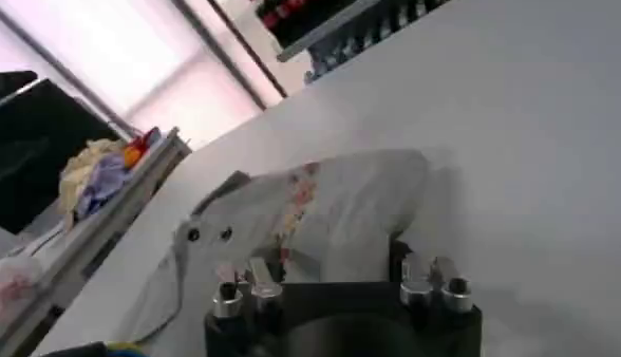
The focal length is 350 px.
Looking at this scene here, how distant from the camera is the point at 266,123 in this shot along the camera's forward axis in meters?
0.55

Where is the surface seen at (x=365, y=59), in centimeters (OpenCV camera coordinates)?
(7.8, -16.7, 49.0)

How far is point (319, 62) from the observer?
1353 millimetres

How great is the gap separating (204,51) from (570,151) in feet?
7.37

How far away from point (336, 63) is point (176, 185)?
3.033ft

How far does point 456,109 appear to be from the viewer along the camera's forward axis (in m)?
0.28

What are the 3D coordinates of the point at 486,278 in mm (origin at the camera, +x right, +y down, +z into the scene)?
(87, 49, 170)

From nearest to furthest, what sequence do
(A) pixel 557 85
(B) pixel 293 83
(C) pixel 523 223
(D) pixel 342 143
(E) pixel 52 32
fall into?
(C) pixel 523 223
(A) pixel 557 85
(D) pixel 342 143
(B) pixel 293 83
(E) pixel 52 32

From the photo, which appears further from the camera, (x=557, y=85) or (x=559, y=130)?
(x=557, y=85)

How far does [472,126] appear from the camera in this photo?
0.844 feet

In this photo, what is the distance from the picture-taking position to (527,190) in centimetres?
19.1

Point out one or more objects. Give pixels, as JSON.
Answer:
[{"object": "shirt", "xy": [340, 204]}]

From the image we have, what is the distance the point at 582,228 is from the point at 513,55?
191 mm

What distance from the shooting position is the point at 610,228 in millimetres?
151

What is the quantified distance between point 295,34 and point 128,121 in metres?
1.99

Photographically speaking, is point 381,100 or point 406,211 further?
point 381,100

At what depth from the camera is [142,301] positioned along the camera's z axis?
353 millimetres

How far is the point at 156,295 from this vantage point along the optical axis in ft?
1.13
